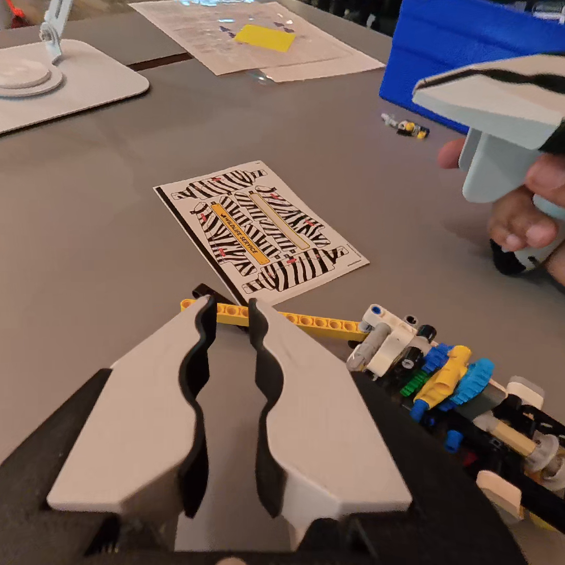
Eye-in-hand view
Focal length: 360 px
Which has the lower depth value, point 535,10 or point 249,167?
Point 249,167 is nearer.
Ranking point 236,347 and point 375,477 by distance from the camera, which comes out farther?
I'd go with point 236,347.
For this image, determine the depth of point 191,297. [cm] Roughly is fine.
Close to 22 cm.
